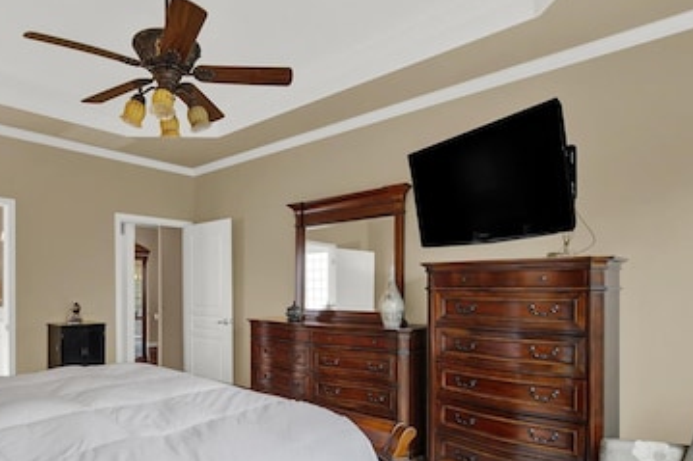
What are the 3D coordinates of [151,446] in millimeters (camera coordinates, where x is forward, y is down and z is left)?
(1288, 619, 560)

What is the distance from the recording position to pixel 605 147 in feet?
10.4

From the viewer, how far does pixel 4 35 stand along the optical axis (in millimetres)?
3003

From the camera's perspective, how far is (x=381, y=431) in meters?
1.89

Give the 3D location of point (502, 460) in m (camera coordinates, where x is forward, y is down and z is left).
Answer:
(2.63, 1.23, -0.81)

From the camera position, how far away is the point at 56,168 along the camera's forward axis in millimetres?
4352

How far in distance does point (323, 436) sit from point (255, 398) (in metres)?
0.46

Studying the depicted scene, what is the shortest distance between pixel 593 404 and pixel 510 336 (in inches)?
18.9

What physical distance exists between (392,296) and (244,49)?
191 centimetres

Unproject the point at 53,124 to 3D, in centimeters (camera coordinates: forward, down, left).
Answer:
(403, -88, 249)

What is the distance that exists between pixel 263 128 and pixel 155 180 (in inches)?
61.2

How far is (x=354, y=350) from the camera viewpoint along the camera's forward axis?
3.45 meters

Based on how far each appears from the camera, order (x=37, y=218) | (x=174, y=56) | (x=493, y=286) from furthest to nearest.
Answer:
(x=37, y=218), (x=493, y=286), (x=174, y=56)

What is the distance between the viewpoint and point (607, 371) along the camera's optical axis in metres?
2.51

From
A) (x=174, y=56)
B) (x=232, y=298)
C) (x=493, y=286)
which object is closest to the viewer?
(x=174, y=56)

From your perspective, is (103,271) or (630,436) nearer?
(630,436)

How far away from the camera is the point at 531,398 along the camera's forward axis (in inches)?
102

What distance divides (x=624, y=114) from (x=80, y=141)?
4240 millimetres

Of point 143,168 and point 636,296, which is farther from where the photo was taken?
point 143,168

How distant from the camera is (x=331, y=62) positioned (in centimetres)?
362

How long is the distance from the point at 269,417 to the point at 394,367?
1.72 meters

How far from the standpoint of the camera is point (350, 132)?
4313 millimetres

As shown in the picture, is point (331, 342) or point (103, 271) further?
point (103, 271)
